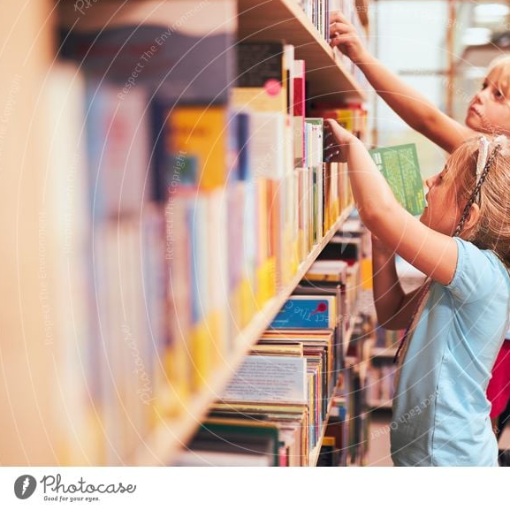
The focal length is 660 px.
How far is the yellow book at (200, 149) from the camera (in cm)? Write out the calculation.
Edges: (199, 105), (199, 191)
Real span: about 11.8 cm
Apparent span = 191 - 105 = 86 px
Distance = focal length * real span / apparent span = 660 * 11.8 / 86 = 90.6 cm
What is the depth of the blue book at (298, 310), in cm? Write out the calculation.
Edges: (270, 323), (335, 323)
Real span: about 14.8 cm
Apparent span = 335 - 270 = 65 px
Distance = focal length * real span / apparent span = 660 * 14.8 / 65 = 150.3 cm
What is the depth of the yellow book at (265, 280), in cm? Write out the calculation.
Edges: (265, 257), (264, 304)
Real span: about 7.4 cm
Apparent span = sqrt((265 - 264)^2 + (304 - 257)^2) = 47 px
Distance = focal length * real span / apparent span = 660 * 7.4 / 47 = 103.9 cm
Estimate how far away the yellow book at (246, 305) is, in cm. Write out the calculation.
Edges: (245, 276), (247, 324)
Real span: about 6.9 cm
Apparent span = sqrt((247 - 245)^2 + (324 - 276)^2) = 48 px
Distance = focal length * real span / apparent span = 660 * 6.9 / 48 = 94.9 cm
